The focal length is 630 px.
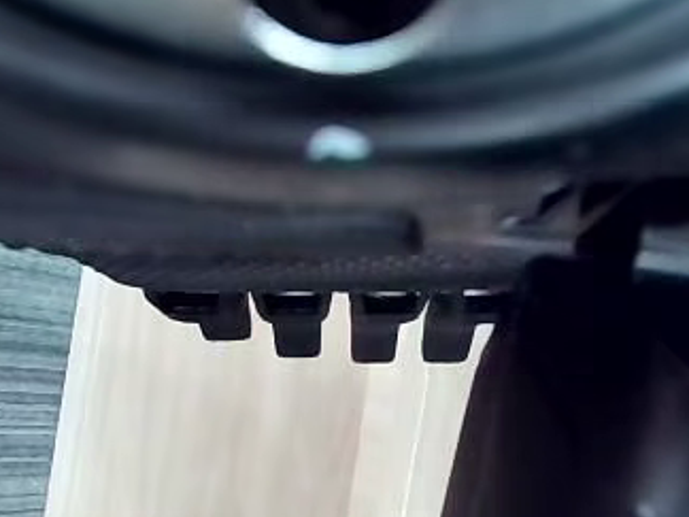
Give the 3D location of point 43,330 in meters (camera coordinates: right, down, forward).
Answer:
(-0.304, 0.074, 0.642)

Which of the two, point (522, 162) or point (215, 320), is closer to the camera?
point (522, 162)

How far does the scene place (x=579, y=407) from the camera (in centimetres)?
5.0

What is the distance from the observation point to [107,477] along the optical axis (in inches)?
24.41

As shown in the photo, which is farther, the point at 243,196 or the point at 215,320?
the point at 215,320

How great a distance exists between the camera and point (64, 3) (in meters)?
0.05

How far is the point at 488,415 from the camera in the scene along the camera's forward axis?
0.06 meters

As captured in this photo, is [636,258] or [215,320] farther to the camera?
[215,320]

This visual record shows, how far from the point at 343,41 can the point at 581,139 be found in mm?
19

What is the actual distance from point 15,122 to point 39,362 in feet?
2.19

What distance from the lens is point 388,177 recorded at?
5.1 cm

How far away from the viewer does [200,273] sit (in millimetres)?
85

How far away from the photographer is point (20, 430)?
2.073 ft

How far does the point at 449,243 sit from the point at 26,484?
70.9 centimetres

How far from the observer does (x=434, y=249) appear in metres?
0.07

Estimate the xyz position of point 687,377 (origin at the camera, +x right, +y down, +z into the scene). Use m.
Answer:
(0.025, 0.009, 0.045)

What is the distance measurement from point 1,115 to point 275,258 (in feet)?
0.10

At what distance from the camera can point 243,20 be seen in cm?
4.6

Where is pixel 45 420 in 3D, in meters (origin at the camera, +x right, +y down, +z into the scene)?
(-0.311, 0.168, 0.646)

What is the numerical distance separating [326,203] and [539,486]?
0.03 m
